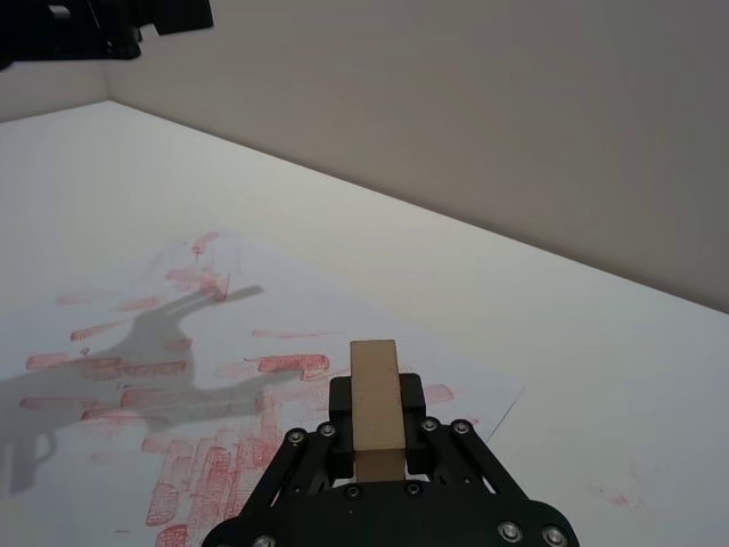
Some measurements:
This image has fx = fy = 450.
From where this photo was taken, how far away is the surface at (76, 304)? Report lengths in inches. Looks like 12.3 in.
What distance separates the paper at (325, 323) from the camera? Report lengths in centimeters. 30.1 cm or so.
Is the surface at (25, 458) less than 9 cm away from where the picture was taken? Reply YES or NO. NO
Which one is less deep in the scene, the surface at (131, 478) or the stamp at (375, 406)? It's the stamp at (375, 406).
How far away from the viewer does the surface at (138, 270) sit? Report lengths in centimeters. About 34.5 cm.
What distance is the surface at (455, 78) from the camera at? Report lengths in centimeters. I'd say 37.4 cm.
